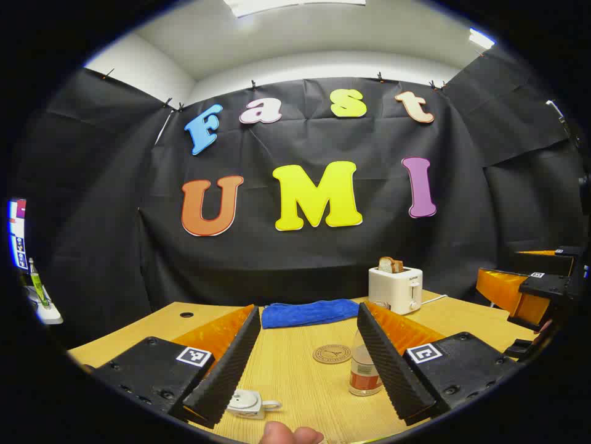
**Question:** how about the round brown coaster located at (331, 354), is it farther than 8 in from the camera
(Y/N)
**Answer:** Y

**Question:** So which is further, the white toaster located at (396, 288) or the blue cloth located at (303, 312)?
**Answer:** blue cloth

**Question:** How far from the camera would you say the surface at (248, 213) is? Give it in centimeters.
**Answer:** 76.1

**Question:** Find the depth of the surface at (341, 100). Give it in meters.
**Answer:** 0.787

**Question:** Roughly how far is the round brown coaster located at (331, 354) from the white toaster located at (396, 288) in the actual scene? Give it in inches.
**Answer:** 10.9

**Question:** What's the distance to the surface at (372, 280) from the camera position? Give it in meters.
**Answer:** 0.609

